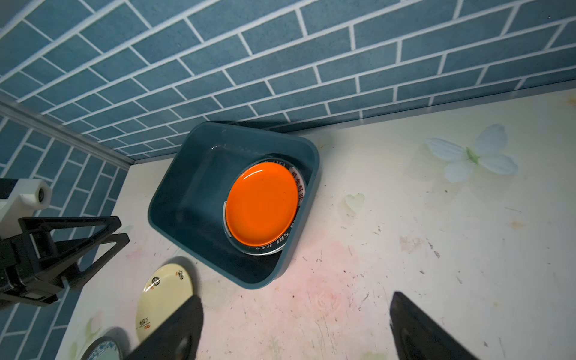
Input: left or right for the orange plate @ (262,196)
Format: JSON
Output: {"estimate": "left"}
Input: Tell me the along-axis distance from the gripper's tips to the orange plate. [cm] A rough figure will do. Format: JSON
Output: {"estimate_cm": 29}
